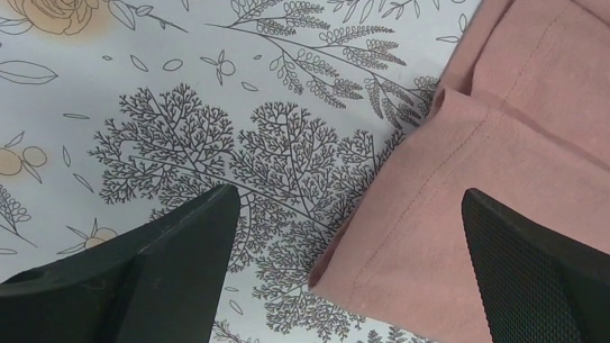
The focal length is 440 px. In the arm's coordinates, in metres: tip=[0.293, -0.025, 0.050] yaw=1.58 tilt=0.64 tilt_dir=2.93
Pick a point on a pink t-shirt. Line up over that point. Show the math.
Pink t-shirt: at (562, 73)
Spot straight below the gripper: (333, 166)
Offset right in the image ≈ 0.096 m
Offset up in the image ≈ 0.038 m
Image right, in the arm's axes = (cos(yaw), sin(yaw)) = (cos(1.58), sin(1.58)) = (-0.009, 1.000)
Image up, in the arm's axes = (-sin(yaw), cos(yaw)) = (-1.000, -0.009)
Move = offset right · image right + offset up · image up = 0.096 · (-0.009, 1.000) + 0.038 · (-1.000, -0.009) = (-0.039, 0.096) m
Target = tip + move = (0.293, -0.025) + (-0.039, 0.096) = (0.254, 0.071) m
Distance to move = √((-0.039)² + 0.096²) = 0.104 m
Lined up before moving (within 0.02 m)? 0.104 ≥ 0.02, so no
